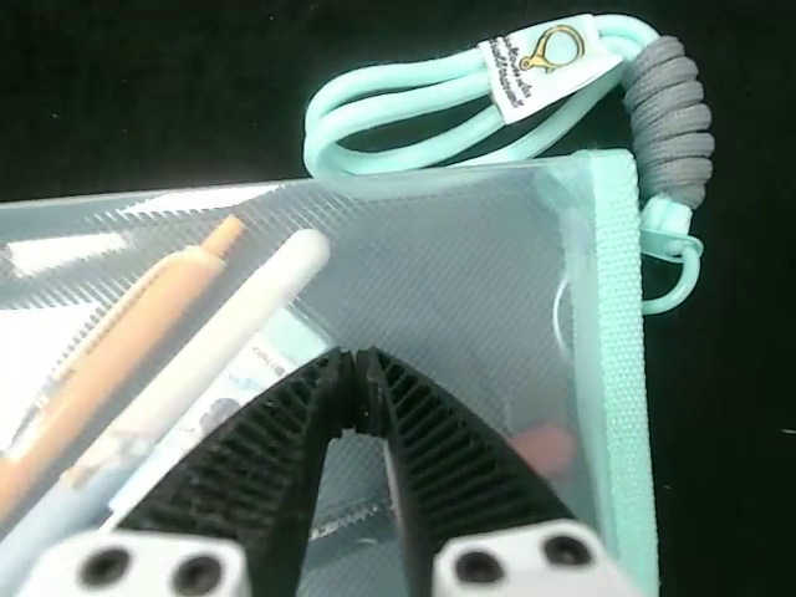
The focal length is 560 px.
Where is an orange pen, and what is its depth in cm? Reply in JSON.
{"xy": [112, 361], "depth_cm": 13.8}
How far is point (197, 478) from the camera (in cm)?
9.2
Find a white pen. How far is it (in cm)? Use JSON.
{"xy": [212, 348], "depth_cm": 13.9}
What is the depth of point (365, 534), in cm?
13.9
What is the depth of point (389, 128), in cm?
15.0
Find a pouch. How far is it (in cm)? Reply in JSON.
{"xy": [618, 373], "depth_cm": 13.3}
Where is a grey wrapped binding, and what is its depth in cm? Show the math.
Pixel: (672, 106)
Edge pixels: (654, 41), (687, 206)
Apparent span = √((687 − 654)² + (206 − 41)²) = 168 px
Physical span ≈ 4.0 cm
Distance = focal length × physical span / apparent span = 560 × 4.0 / 168 = 13.3 cm
